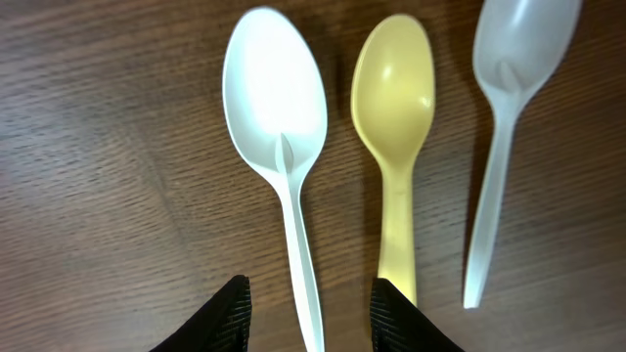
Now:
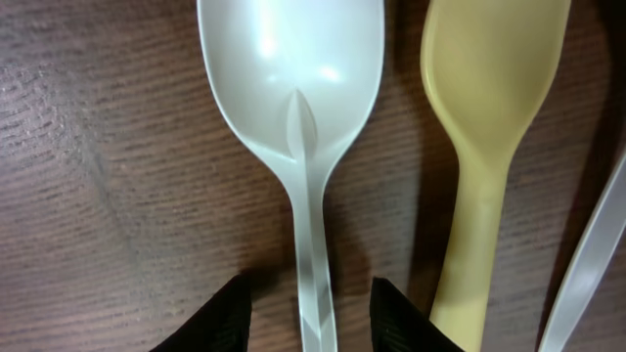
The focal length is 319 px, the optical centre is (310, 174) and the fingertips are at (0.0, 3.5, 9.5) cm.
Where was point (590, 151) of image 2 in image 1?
[473, 158]
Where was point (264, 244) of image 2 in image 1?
[266, 228]
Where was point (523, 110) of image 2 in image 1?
[416, 137]
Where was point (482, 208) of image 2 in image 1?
[398, 198]
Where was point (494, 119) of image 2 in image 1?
[398, 143]
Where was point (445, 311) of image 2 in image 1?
[386, 266]
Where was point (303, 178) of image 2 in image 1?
[287, 185]
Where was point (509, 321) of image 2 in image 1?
[439, 277]
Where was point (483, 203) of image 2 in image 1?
[399, 195]
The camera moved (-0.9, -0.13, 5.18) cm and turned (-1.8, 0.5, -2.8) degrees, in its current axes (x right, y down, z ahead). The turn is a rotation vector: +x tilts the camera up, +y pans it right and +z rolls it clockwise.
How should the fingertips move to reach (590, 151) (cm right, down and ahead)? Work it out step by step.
Same point in image 1: (473, 158)
Lens distortion: small
Corrected for the turn = (473, 158) rotated by (1.8, -0.5, 2.8) degrees = (471, 156)
Parallax in x = 471 - 590 = -119 px
Pixels from centre = 471 - 310 = 161 px
Depth = (focal length × move right - pixels from centre × move ahead) / parallax = (319 × (-0.9) - 161 × 5.18) / (-119) = (-287.1 - 833.98) / (-119) = -1121.08 / (-119) = 9.4 cm
Right of the camera = (x - centre x) × depth / focal length = (590 - 310) × 9.4 / 319 = 8.3 cm
Down from the camera = (y - centre y) × depth / focal length = (151 - 174) × 9.4 / 319 = -0.7 cm
From the fingertips = (right, down, depth) - fingertips = (8.3, -0.7, 9.4) - (0.0, 3.5, 9.5) = (8.3, -4.2, -0.1) cm
Is that point where the fingertips would close? no
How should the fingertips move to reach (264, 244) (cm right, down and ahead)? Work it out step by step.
Same point in image 1: (266, 228)
Lens distortion: small
Corrected for the turn = (266, 228) rotated by (1.8, -0.5, 2.8) degrees = (261, 216)
Parallax in y = 216 - 244 = -28 px
Pixels from centre = 216 - 174 = 42 px
Depth = (focal length × move down - pixels from centre × move ahead) / parallax = (319 × (-0.13) - 42 × 5.18) / (-28) = (-41.47 - 217.56) / (-28) = -259.03 / (-28) = 9.3 cm
Right of the camera = (x - centre x) × depth / focal length = (264 - 310) × 9.3 / 319 = -1.3 cm
Down from the camera = (y - centre y) × depth / focal length = (244 - 174) × 9.3 / 319 = 2.0 cm
From the fingertips = (right, down, depth) - fingertips = (-1.3, 2.0, 9.3) - (0.0, 3.5, 9.5) = (-1.3, -1.5, -0.2) cm
Is that point where the fingertips would close? maybe
